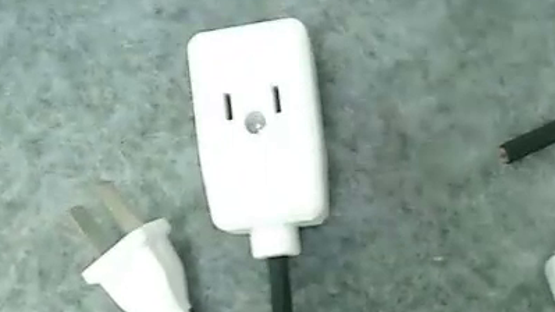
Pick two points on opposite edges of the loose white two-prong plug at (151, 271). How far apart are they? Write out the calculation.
Real span ≈ 1.9 cm
Edges: (119, 307), (173, 248)
Apparent span = √((173 - 119)² + (307 - 248)²) = 80 px
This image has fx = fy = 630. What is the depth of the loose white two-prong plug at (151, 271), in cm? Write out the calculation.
Distance = focal length · real span / apparent span = 630 · 1.9 / 80 = 15.0 cm
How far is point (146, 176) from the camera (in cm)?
16.1
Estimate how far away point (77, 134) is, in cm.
16.5
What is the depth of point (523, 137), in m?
0.15
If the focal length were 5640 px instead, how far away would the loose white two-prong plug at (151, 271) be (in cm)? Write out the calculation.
Distance = focal length · real span / apparent span = 5640 · 1.9 / 80 = 133.9 cm
